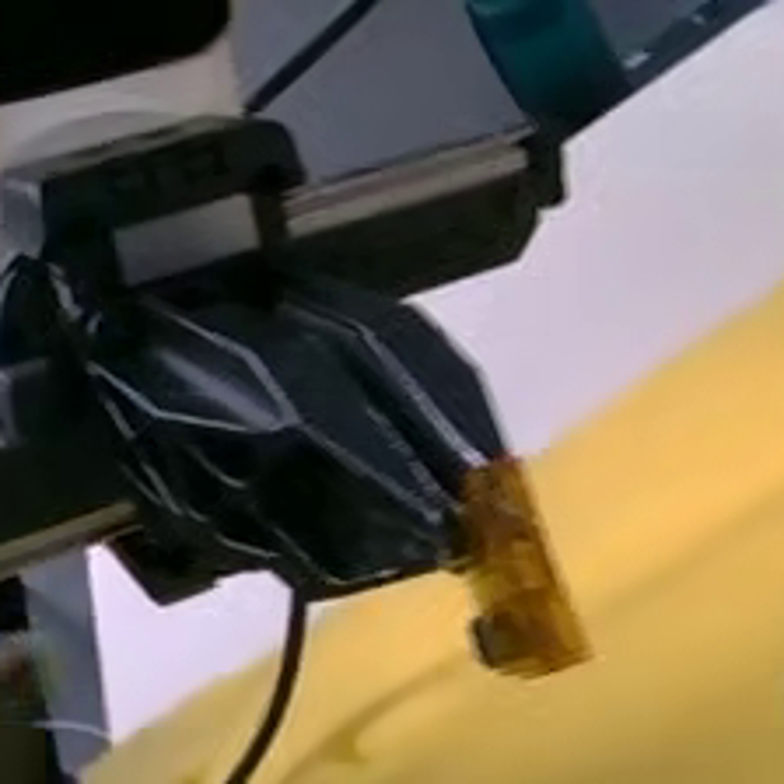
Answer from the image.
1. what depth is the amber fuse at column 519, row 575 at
It's roughly 12.3cm from the lens.
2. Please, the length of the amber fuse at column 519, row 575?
It measures roughly 2.0cm.
